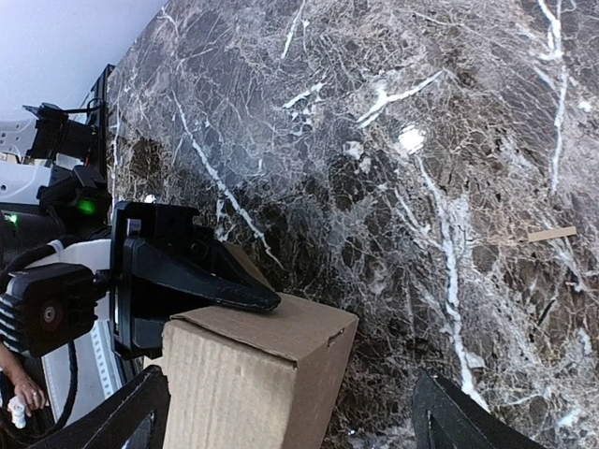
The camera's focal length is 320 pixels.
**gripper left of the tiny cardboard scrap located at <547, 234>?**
yes

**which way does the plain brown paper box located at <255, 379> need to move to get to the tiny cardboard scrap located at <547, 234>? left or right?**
right

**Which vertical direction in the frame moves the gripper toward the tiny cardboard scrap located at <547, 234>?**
up

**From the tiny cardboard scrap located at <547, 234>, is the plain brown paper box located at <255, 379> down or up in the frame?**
down

